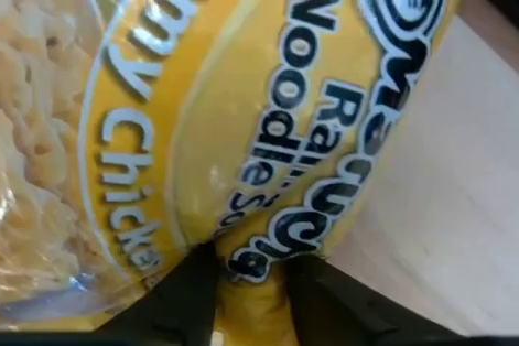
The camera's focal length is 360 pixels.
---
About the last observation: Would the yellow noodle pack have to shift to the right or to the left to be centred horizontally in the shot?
Right

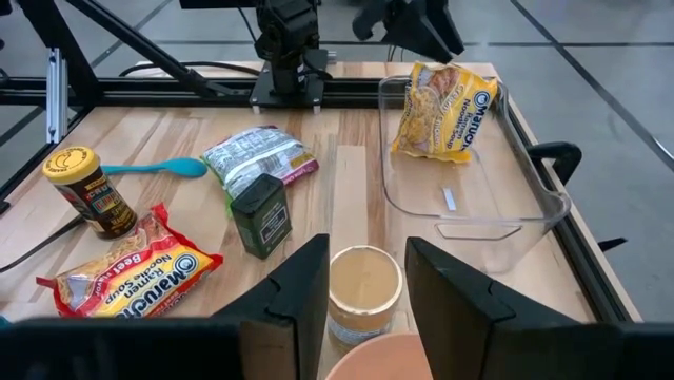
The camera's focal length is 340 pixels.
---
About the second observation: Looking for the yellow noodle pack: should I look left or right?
Right

